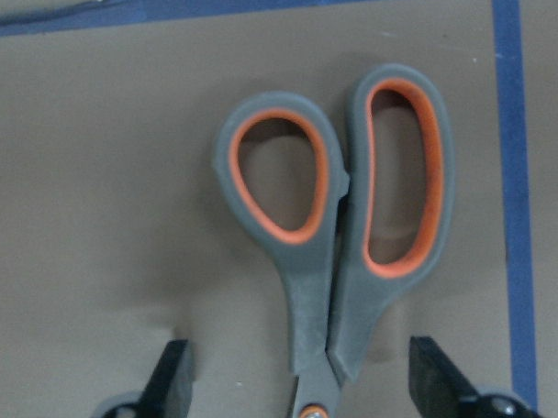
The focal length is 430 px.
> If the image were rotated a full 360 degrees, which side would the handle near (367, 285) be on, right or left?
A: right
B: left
A
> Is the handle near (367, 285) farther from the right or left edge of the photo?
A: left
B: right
A
